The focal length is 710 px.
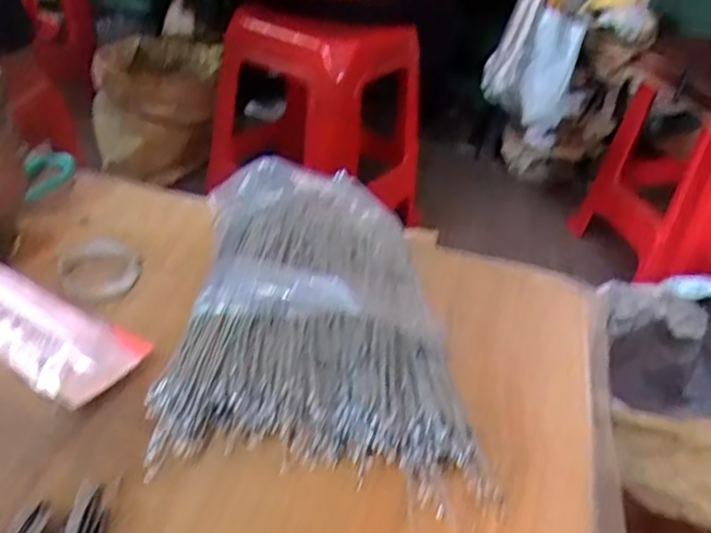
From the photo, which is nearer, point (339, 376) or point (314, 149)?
point (339, 376)

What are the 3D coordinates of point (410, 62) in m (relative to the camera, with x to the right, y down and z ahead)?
(0.113, -0.423, 1.463)

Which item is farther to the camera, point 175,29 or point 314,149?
point 175,29

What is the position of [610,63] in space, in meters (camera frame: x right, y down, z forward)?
(0.700, -0.557, 1.942)

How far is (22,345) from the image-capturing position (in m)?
0.349

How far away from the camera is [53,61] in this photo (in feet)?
7.042

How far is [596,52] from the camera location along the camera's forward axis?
1887mm

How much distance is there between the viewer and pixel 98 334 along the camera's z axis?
1.169 ft

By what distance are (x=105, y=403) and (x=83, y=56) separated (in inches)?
78.68

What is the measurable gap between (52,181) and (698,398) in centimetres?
65.6

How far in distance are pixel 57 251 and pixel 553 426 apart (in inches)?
12.30

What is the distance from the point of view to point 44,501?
0.294 m

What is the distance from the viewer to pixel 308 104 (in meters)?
1.392

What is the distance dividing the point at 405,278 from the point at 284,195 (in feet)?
0.310

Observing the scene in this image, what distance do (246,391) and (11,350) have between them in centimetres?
12.1

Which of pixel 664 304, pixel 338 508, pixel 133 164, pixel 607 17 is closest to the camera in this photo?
pixel 338 508

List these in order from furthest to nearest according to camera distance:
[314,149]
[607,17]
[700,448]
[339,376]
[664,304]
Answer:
[607,17] → [314,149] → [664,304] → [700,448] → [339,376]

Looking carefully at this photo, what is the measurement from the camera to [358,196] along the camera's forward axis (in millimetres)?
493

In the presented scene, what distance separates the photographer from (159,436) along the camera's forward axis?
31.4cm

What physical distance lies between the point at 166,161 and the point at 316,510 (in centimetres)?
156.1

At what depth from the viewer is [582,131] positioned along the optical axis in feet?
6.692

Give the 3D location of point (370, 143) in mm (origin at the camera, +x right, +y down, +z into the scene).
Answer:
(38, -311, 1787)

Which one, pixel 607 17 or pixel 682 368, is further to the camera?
pixel 607 17
